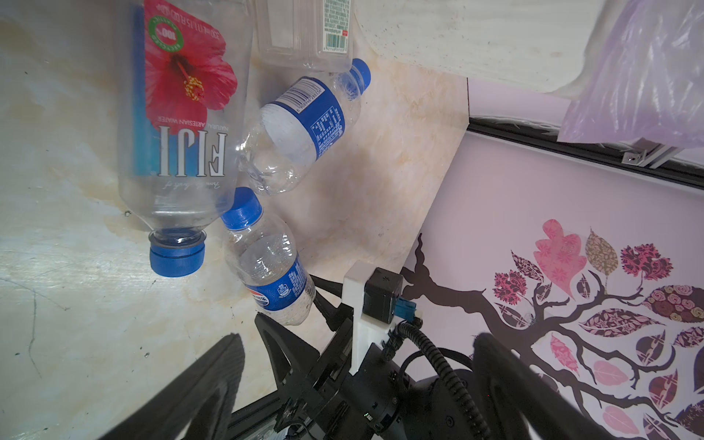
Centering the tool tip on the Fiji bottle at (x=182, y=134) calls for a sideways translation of 3 inches to the left.
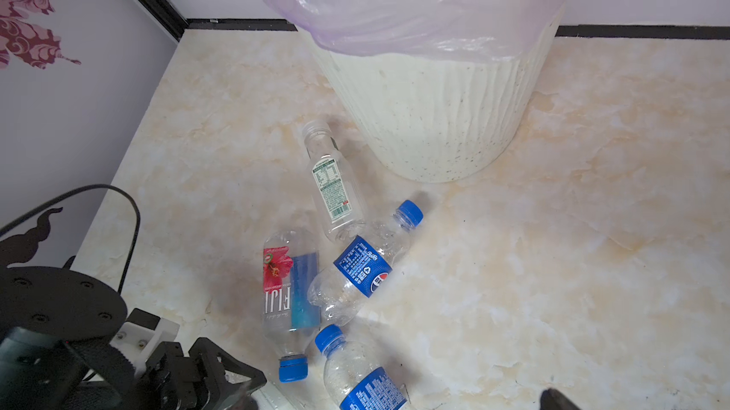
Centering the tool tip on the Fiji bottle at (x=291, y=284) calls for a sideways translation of 5 inches to the left.
